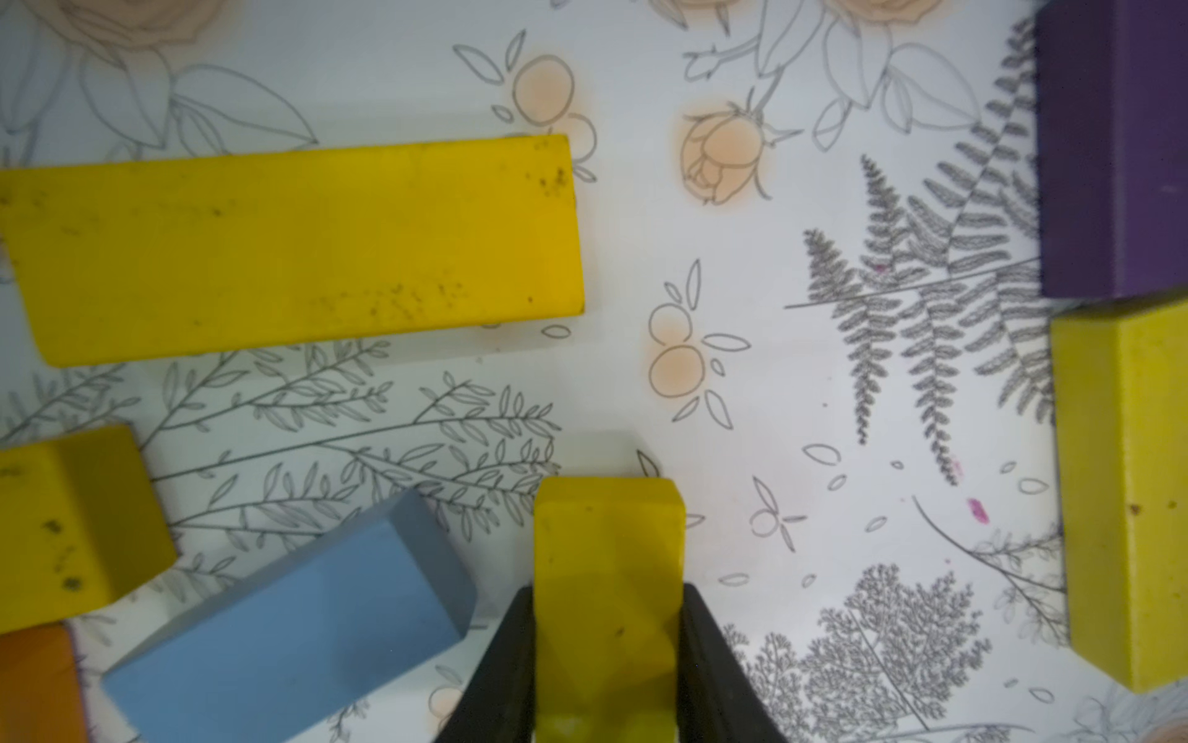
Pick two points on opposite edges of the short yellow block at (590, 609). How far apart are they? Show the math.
Actual size ≈ 2.8 cm
Opposite edges: (535, 609), (680, 609)
Apparent size = 680 − 535 = 145 px
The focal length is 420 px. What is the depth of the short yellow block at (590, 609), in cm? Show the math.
Depth = focal length × actual size / apparent size = 420 × 2.8 / 145 = 8.1 cm
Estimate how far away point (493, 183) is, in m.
0.072
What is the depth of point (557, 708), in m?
0.080
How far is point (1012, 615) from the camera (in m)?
0.113
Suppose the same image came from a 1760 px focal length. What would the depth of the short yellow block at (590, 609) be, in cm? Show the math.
Depth = focal length × actual size / apparent size = 1760 × 2.8 / 145 = 34.0 cm
